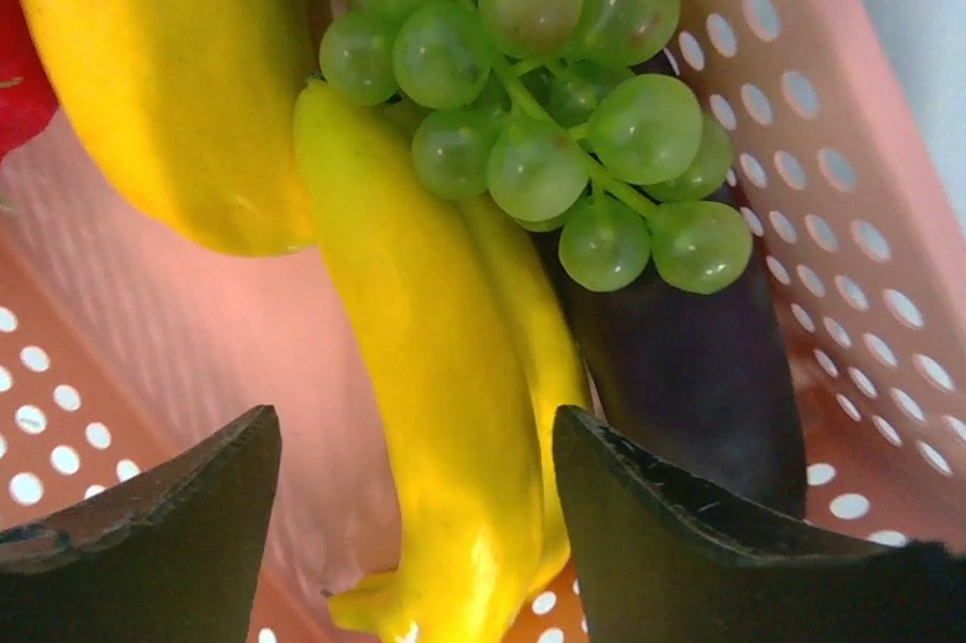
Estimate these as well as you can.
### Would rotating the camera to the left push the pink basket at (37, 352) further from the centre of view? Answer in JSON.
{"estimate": "no"}

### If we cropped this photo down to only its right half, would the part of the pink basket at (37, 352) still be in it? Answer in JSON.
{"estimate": "no"}

